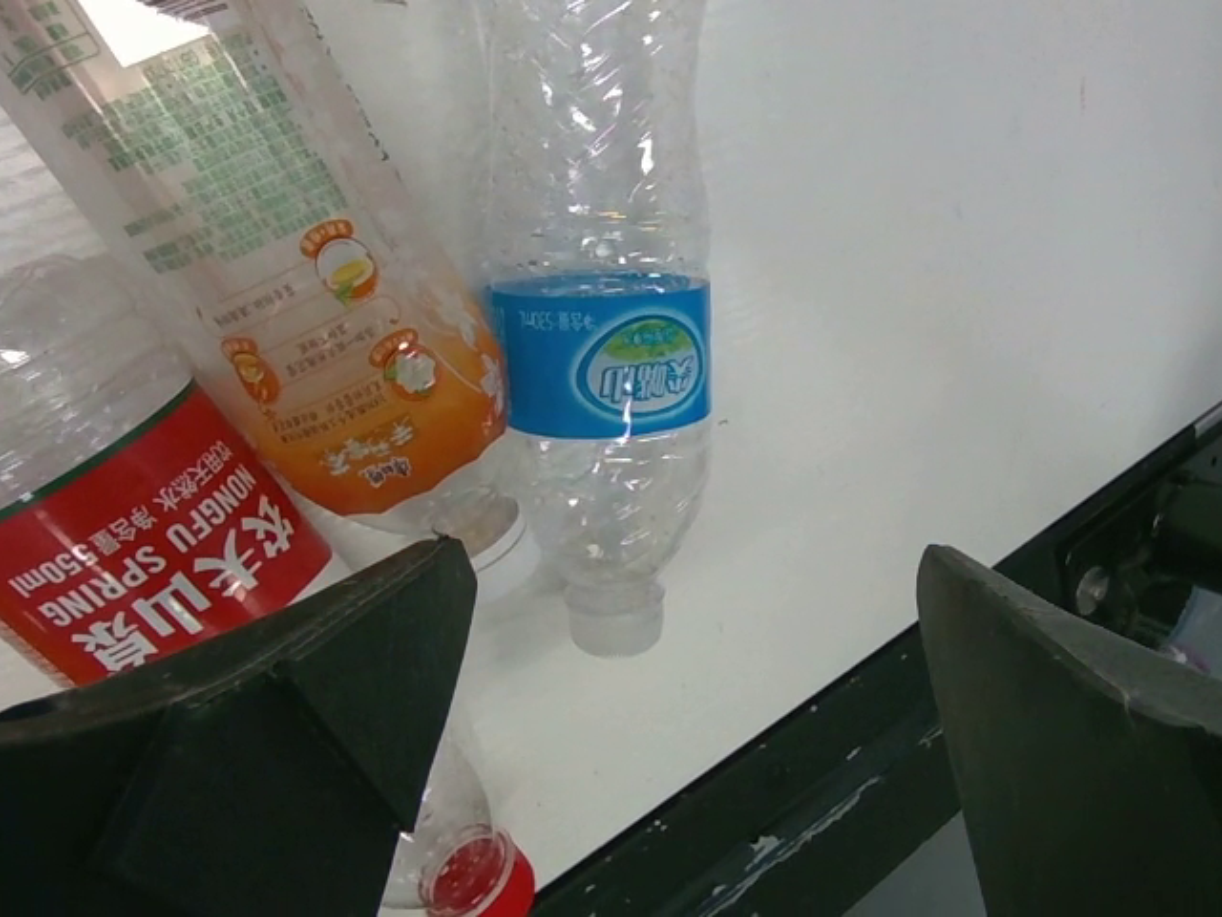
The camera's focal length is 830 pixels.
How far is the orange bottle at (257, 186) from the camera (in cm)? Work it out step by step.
Real span ≈ 6.0 cm
Edge pixels: (137, 275), (362, 110)
Apparent span = √((362 - 137)² + (275 - 110)²) = 279 px
Depth = focal length × real span / apparent span = 830 × 6.0 / 279 = 17.8 cm
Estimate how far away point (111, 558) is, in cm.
16.8
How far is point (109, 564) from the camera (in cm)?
16.8
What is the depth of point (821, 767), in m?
0.408
